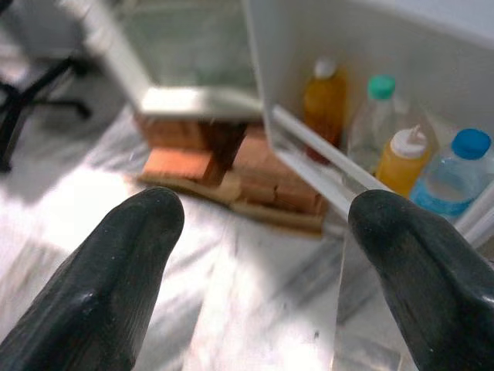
width of the white cap located at (409,143):
4 cm
estimated width of the orange juice bottle located at (325,97):
6 cm
the green cap located at (381,85) width (real):
3 cm
